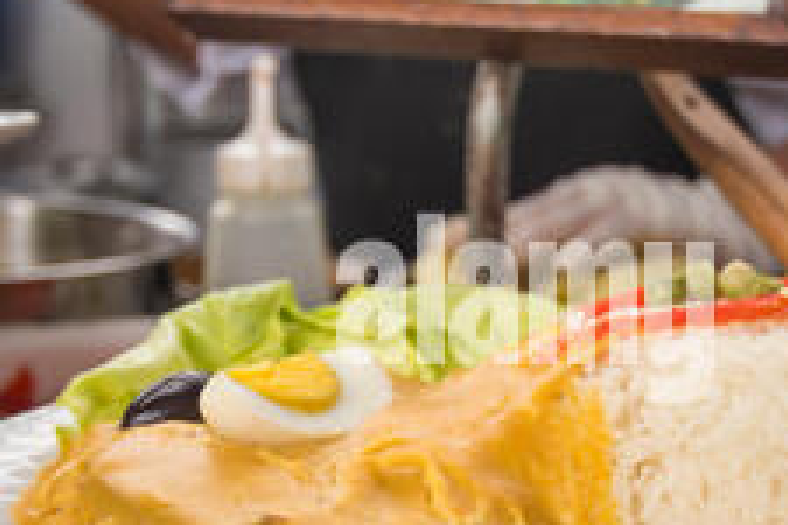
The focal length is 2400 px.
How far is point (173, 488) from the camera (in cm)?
57.1
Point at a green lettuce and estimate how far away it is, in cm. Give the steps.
Location: (292, 330)
Edges: (64, 390), (555, 306)
Apparent span = √((555 - 64)² + (390 - 306)²) = 498 px
Actual span ≈ 13.9 cm
Distance = focal length · actual span / apparent span = 2400 · 13.9 / 498 = 67.0 cm
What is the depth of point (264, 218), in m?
0.868
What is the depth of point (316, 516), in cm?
56.6
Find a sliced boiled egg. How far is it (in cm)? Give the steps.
Location: (295, 397)
Edges: (201, 414), (390, 383)
Apparent span = √((390 - 201)² + (414 - 383)²) = 192 px
Actual span ≈ 4.7 cm
Distance = focal length · actual span / apparent span = 2400 · 4.7 / 192 = 58.8 cm
